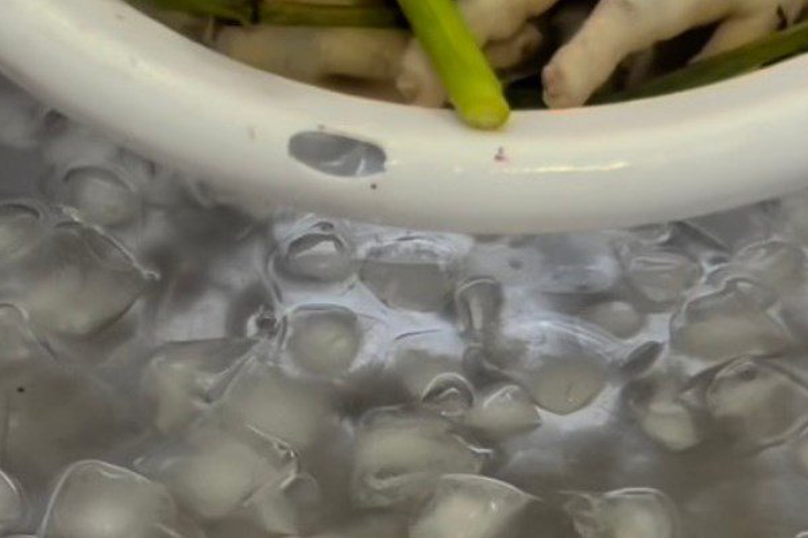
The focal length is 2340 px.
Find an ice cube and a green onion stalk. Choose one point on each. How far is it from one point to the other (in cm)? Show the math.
Ice cube: at (223, 469), depth ≈ 51.4 cm
Green onion stalk: at (780, 42), depth ≈ 44.8 cm
Gap across the image ≈ 14.2 cm
Depth gap = 51.4 − 44.8 = 6.6 cm
Total distance = √(gap across the image² + depth gap²) = √(14.2² + 6.6²) = 15.7 cm
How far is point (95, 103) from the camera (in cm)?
41.8
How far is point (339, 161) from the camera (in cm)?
41.7
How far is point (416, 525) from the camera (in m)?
0.507
